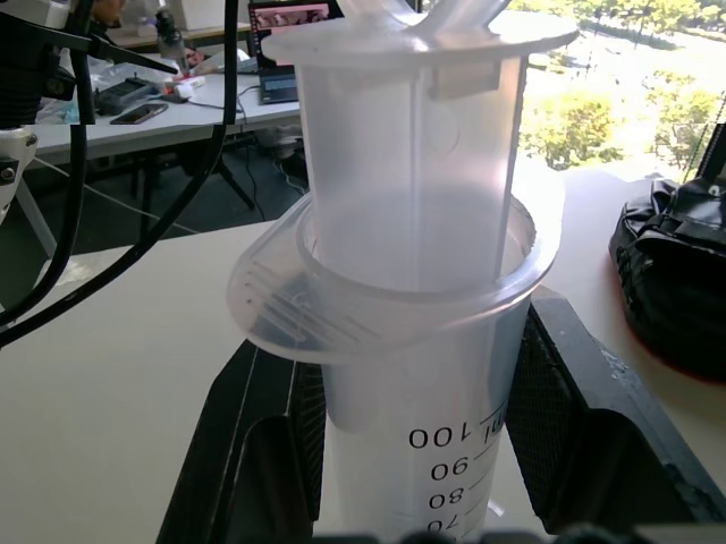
1. i need the depth for the surface at [658, 320]
In m, please. Reply in plain English.
Along the camera's viewing axis, the surface at [658, 320] is 0.33 metres out.
2. Give the depth of the surface at [665, 319] relative to the camera. In m, please. Reply in plain English.
Measured from the camera, the surface at [665, 319] is 0.33 metres away.
3. Along the viewing direction, how far away is the barrel at [419, 373], in m? Reply in plain English. If it isn't there, say "absent".
The barrel at [419, 373] lies at roughly 0.06 metres from the camera.
